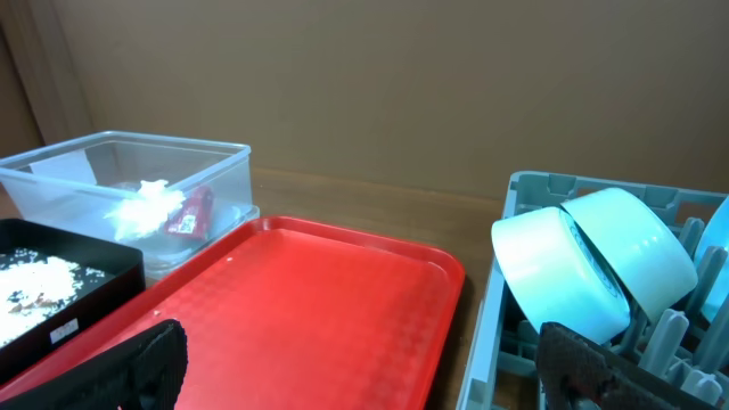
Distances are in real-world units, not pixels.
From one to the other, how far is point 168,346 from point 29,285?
46.9 cm

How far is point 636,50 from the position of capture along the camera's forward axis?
1.538 feet

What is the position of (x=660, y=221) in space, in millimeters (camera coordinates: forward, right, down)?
(274, 225, 13)

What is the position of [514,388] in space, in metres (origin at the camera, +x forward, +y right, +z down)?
(0.291, 0.122, 0.147)

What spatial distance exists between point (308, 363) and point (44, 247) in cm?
40.5

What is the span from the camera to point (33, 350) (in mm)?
304

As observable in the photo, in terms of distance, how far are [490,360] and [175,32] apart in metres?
0.796

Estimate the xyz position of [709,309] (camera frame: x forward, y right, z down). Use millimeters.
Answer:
(306, 291, 88)

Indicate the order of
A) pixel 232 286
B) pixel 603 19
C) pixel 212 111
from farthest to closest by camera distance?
pixel 212 111
pixel 603 19
pixel 232 286

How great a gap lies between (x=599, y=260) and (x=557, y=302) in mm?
71

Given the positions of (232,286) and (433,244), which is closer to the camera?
(232,286)

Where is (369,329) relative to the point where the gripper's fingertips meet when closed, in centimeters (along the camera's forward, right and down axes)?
(25.4, 0.9, 8.4)

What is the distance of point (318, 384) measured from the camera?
0.296 meters

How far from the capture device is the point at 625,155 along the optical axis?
1.705 feet

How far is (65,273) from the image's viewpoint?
1.424 feet

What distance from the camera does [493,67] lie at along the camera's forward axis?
0.538 meters

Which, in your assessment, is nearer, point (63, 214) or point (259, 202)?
point (63, 214)

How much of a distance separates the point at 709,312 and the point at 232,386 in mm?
397

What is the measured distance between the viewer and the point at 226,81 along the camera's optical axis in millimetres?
720

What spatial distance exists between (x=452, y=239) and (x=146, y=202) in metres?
0.373

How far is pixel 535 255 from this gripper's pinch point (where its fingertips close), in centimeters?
19.9

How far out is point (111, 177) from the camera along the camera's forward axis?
644mm

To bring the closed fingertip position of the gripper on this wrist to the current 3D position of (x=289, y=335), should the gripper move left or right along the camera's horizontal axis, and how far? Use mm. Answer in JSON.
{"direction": "left", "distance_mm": 66}

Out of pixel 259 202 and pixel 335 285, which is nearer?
pixel 335 285

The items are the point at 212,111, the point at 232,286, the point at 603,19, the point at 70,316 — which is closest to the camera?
the point at 70,316

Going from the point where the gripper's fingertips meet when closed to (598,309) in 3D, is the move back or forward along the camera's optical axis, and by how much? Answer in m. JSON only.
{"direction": "forward", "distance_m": 0.141}

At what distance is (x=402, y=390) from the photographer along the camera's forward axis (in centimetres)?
29.0
